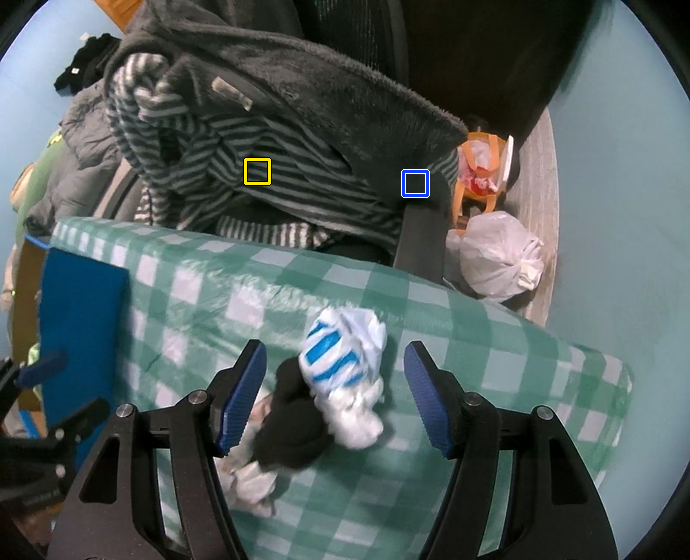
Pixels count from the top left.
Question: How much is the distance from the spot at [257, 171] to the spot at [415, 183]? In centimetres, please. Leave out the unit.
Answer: 23.8

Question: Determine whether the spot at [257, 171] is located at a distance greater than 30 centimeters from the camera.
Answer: yes

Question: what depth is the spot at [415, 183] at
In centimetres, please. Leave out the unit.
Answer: 26.5

